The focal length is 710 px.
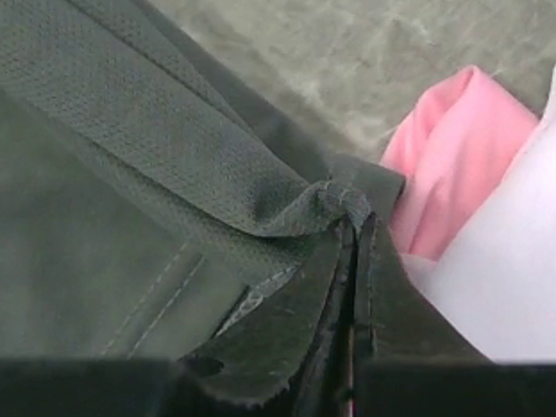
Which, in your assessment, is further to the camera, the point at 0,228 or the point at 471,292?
the point at 0,228

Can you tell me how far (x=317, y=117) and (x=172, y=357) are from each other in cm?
7.5

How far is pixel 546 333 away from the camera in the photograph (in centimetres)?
16.8

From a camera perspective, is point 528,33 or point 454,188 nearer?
point 454,188

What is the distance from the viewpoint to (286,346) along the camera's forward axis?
8.5cm

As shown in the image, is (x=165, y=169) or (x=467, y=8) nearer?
(x=165, y=169)

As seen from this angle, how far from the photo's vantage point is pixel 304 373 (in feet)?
0.247

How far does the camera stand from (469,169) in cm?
17.7

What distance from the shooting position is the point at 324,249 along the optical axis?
12.6 centimetres

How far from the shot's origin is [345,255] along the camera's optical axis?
122 mm

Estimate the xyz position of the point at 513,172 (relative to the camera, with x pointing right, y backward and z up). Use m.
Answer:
(0.058, -0.167, 0.009)

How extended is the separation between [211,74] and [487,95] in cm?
7.2

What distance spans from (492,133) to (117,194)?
99mm

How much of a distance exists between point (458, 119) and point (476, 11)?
0.138ft

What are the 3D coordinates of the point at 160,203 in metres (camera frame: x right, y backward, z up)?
(-0.028, -0.178, 0.002)

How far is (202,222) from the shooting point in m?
0.174

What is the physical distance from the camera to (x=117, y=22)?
0.158 m

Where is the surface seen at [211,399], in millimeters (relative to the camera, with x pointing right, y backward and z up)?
(-4, -43, -11)

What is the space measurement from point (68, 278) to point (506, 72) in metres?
0.134

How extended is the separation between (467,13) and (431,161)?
5.2 cm

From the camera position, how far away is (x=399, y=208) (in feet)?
0.588
